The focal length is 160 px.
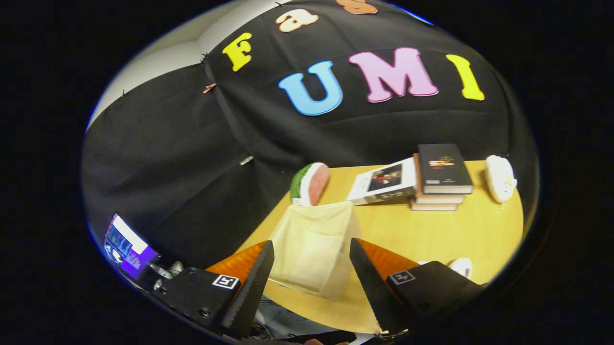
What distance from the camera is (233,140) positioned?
1015 millimetres

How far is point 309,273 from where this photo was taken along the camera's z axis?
39.9cm

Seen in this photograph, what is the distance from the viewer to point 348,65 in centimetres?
52.8

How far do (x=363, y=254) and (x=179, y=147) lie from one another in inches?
42.79

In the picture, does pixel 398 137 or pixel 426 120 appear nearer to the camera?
pixel 426 120

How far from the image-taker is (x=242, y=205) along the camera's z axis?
1035 mm

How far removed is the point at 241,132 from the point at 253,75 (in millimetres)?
482

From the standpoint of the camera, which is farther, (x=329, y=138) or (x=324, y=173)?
(x=329, y=138)

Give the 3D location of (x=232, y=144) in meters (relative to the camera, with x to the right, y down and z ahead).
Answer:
(-0.566, -0.277, 1.007)

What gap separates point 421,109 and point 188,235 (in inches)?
58.71

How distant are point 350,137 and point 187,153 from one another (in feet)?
3.25

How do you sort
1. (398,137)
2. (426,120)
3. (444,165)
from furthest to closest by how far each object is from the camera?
(398,137), (426,120), (444,165)

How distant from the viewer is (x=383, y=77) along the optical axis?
50.7 cm

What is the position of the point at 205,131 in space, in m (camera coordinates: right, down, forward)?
(-0.715, -0.369, 0.844)

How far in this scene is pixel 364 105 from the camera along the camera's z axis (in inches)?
25.55

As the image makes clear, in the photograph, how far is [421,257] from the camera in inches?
11.27

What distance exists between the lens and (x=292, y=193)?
68.5 cm

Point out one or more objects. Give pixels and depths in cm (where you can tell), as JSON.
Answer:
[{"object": "white shoe", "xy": [461, 266]}, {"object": "counter", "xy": [431, 230], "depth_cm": 33.7}, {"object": "screen", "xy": [127, 247]}]
